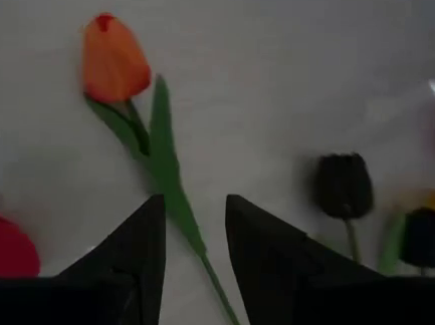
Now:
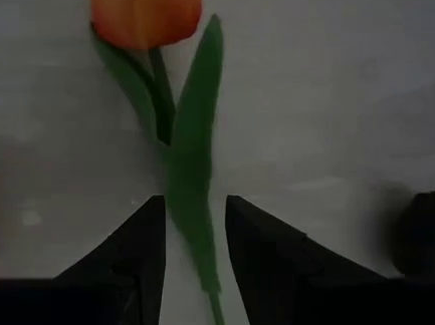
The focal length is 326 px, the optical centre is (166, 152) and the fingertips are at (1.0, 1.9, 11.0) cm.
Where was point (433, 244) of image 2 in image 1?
[336, 185]
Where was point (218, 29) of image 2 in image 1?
[163, 84]
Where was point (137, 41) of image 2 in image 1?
[116, 96]
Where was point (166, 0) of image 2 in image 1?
[129, 72]
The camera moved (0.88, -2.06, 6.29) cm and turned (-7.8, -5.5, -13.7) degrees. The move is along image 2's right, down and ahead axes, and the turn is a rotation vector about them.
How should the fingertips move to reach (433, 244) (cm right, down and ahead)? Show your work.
Match in image 1: (336, 185)
Lens distortion: small
Without the rotation = (336, 185) rotated by (7.8, 5.5, 13.7) degrees = (367, 186)
Disparity in x = 367 − 433 = -66 px
Pixels from centre = 367 − 166 = 201 px
Depth = (focal length × move right − pixels from centre × move ahead) ÷ disparity = (326 × 0.88 − 201 × 6.29) ÷ (-66) = (286.88 − 1264.29) ÷ (-66) = -977.41 ÷ (-66) = 14.8 cm
Right of the camera ≈ 12.3 cm
Down from the camera ≈ 4.2 cm
From the fingertips = (right, down, depth) − fingertips = (12.3, 4.2, 14.8) − (1.0, 1.9, 11.0) = (11.3, 2.3, 3.8) cm
Between the fingers? no
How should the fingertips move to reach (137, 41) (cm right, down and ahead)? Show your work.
Match in image 1: (116, 96)
Lens distortion: small
Without the rotation = (116, 96) rotated by (7.8, 5.5, 13.7) degrees = (167, 43)
Disparity in x = 167 − 137 = 30 px
Pixels from centre = 167 − 166 = 1 px
Depth = (focal length × move right − pixels from centre × move ahead) ÷ disparity = (326 × 0.88 − 1 × 6.29) ÷ 30 = (286.88 − 6.29) ÷ 30 = 280.59 ÷ 30 = 9.4 cm
Right of the camera = (x − centre x) × depth ÷ focal length = (137 − 166) × 9.4 ÷ 326 = -0.8 cm
Down from the camera = (y − centre y) × depth ÷ focal length = (41 − 152) × 9.4 ÷ 326 = -3.2 cm
From the fingertips = (right, down, depth) − fingertips = (-0.8, -3.2, 9.4) − (1.0, 1.9, 11.0) = (-1.8, -5.1, -1.6) cm
Between the fingers? no
